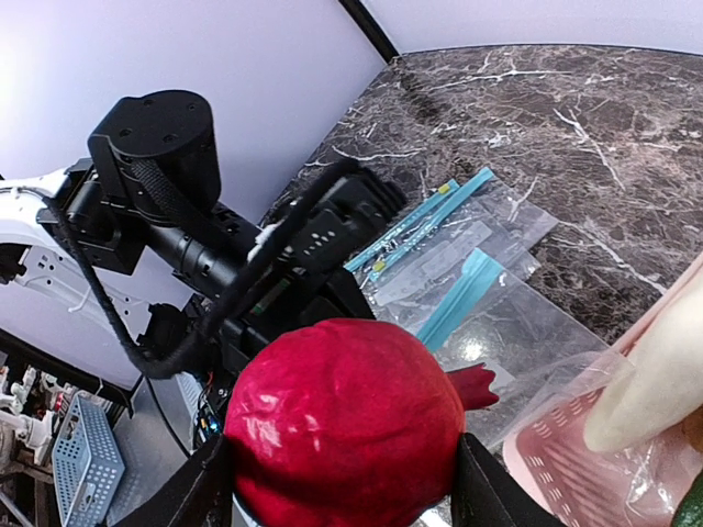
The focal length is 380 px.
Where's the pink basket at pixel [582, 485] relative to you, gripper frame, all three ways? A rough figure will do.
182 mm right, 154 mm down and 56 mm forward.
